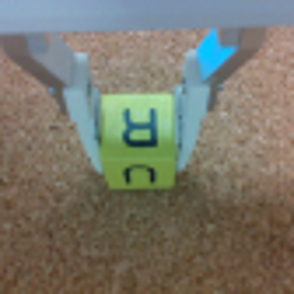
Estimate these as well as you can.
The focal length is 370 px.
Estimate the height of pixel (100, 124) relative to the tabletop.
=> Its height is 3.4 centimeters.
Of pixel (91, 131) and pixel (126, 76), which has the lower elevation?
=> Pixel (126, 76) is lower.
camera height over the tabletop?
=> It's 17.3 centimeters up.
